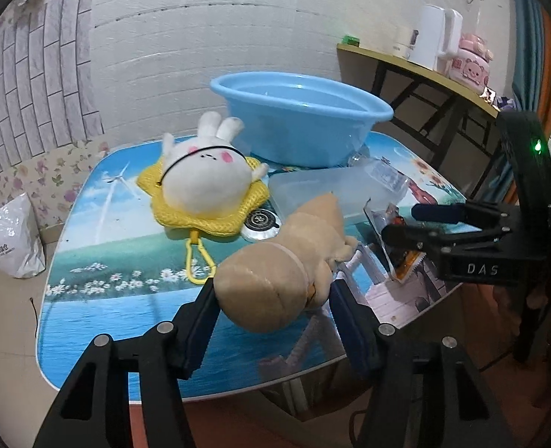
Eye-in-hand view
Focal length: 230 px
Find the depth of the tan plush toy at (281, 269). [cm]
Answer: approximately 10.4 cm
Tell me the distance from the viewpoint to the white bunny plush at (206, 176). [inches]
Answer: approximately 6.7 in
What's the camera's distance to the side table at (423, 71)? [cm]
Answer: approximately 41.8 cm
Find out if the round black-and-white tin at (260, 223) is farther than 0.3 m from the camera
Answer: no
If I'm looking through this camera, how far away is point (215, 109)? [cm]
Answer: approximately 73.6 cm
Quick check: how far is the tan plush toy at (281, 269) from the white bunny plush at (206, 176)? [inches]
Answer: approximately 4.1 in
